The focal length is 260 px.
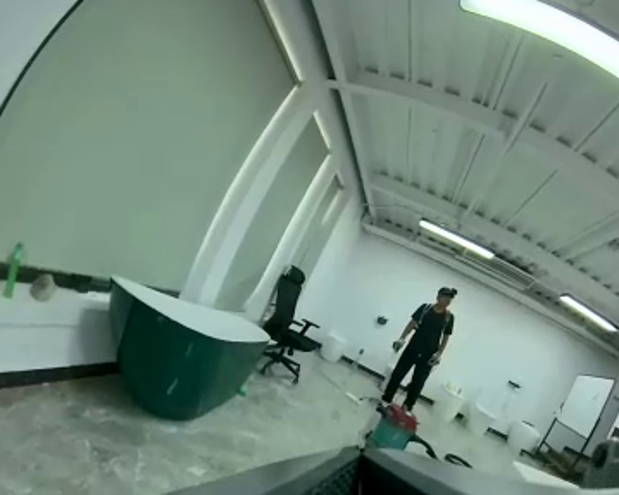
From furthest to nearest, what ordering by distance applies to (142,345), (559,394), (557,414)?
(559,394) → (557,414) → (142,345)

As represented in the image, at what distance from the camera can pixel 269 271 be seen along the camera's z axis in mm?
3131

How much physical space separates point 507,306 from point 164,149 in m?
5.461

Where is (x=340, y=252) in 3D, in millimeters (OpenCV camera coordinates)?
(547, 84, 4702)

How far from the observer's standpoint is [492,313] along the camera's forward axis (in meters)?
4.063

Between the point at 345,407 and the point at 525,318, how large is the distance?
4019mm

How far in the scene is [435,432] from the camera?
8.695 ft

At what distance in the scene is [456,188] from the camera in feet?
10.247

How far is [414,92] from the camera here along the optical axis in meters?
2.082

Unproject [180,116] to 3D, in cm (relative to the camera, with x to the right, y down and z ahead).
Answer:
(-81.3, -84.3, 161.2)

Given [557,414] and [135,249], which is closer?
[135,249]

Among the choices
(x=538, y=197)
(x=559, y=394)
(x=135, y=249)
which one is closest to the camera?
(x=135, y=249)

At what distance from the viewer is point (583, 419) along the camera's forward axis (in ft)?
6.092

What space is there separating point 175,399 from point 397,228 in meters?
4.717

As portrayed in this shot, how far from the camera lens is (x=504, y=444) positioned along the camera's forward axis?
297.3 cm

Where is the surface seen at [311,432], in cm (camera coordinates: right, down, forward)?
(-3.7, 143.3, 172.2)

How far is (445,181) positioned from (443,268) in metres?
2.118

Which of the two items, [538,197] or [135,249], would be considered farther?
[538,197]

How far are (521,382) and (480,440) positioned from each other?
1589 mm

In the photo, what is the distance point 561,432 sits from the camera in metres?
2.714

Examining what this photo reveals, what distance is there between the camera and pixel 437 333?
265.5 cm

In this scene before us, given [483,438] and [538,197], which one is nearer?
[538,197]

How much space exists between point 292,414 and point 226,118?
7.790 feet
